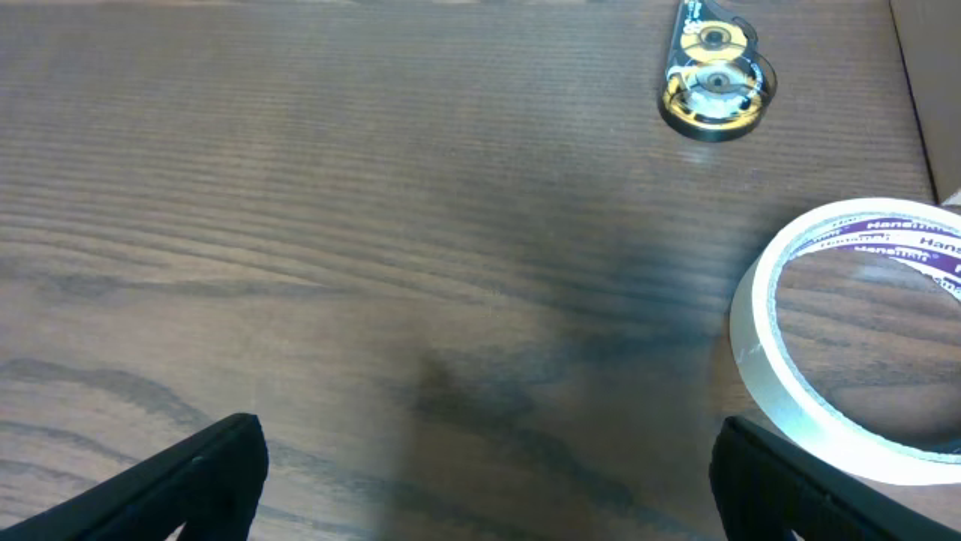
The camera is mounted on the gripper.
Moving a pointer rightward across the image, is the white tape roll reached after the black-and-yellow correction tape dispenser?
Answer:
yes
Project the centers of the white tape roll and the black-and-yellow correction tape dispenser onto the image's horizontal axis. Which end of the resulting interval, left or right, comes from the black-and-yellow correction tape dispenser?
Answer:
left
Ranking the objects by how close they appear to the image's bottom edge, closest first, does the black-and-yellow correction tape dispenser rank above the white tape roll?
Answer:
no
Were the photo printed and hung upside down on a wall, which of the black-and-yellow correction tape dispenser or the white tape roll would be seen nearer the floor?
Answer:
the black-and-yellow correction tape dispenser
